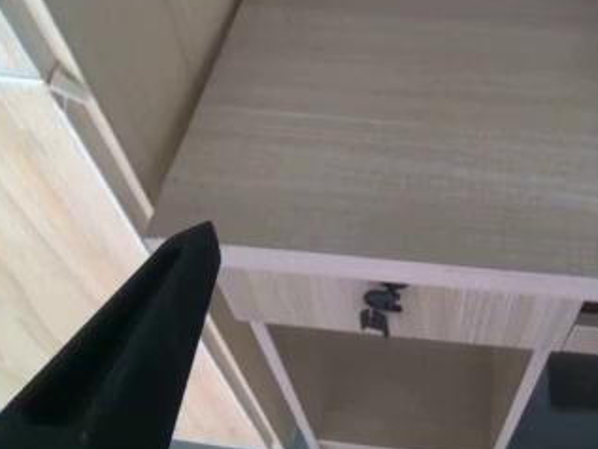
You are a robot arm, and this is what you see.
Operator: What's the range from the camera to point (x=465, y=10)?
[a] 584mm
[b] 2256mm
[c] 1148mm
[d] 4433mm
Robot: [a]
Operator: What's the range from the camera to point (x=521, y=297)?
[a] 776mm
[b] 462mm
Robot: [b]
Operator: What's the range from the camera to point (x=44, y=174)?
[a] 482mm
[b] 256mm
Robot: [a]
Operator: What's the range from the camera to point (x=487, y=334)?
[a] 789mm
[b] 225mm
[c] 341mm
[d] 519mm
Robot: [d]
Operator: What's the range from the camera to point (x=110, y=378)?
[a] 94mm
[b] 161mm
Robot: [a]
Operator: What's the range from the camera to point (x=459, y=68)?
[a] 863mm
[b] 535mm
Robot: [b]
